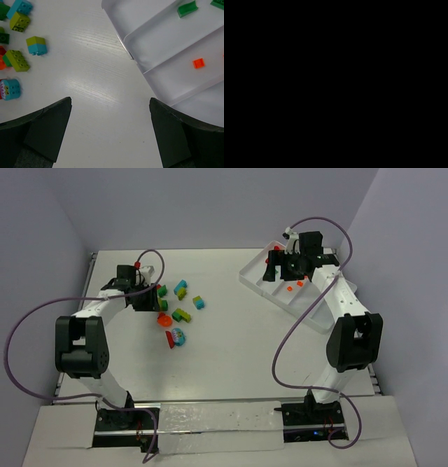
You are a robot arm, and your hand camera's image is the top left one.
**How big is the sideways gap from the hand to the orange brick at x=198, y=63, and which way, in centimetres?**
Just about 16.4 cm right.

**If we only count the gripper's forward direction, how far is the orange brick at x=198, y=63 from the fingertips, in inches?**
4.6 in in the pointing direction.

